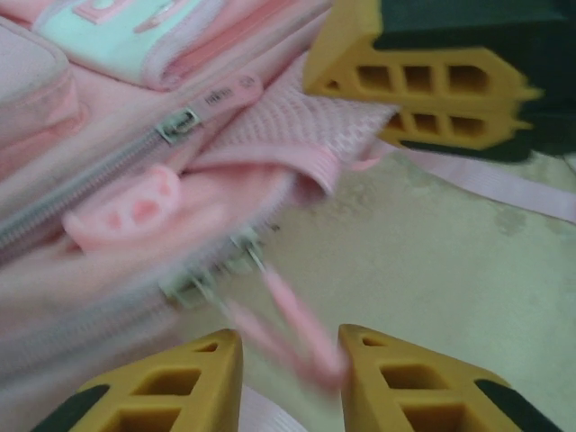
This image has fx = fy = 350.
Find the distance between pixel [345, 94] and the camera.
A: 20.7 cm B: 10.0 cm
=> B
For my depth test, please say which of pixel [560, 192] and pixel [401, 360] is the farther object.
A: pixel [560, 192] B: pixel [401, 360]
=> A
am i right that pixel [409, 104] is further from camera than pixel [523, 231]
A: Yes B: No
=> B
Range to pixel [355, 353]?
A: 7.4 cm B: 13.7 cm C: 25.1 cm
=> A
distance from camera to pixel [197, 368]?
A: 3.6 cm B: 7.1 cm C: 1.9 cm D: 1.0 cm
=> B
